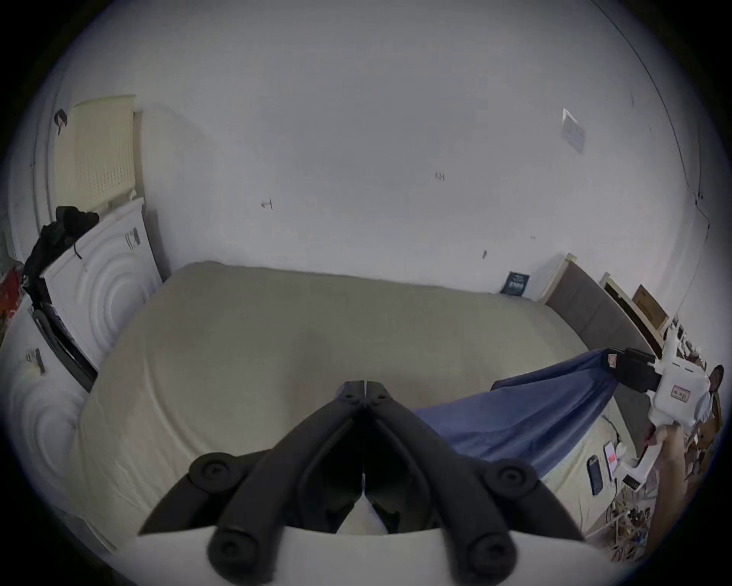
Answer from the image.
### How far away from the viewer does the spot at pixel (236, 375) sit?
Approx. 45.7 cm.

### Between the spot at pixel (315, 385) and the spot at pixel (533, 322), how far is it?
Approx. 102.7 cm.

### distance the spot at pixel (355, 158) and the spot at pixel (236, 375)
Approx. 77.6 cm.

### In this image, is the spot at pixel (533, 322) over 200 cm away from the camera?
No.

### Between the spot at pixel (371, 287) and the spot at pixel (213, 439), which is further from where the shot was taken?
The spot at pixel (371, 287).

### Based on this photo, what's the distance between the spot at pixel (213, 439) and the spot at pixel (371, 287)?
Approx. 75.2 cm.

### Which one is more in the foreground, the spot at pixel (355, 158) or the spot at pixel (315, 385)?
The spot at pixel (315, 385).

